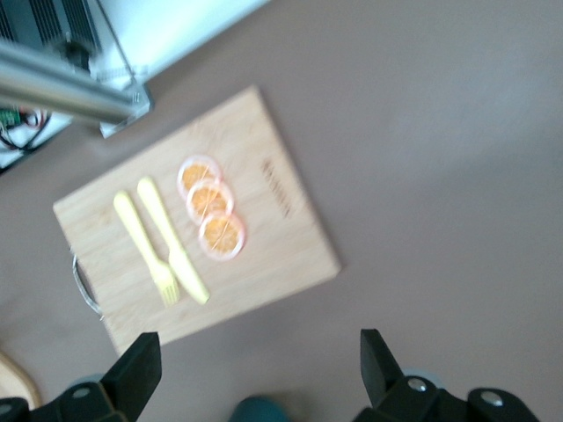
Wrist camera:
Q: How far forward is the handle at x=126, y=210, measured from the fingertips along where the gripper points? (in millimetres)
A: 278
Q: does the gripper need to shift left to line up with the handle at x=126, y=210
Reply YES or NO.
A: YES
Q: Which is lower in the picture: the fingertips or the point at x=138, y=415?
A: the point at x=138, y=415
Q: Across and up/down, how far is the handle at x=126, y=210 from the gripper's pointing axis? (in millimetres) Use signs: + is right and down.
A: [-189, -30]
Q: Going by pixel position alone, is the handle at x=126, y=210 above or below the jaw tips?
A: above
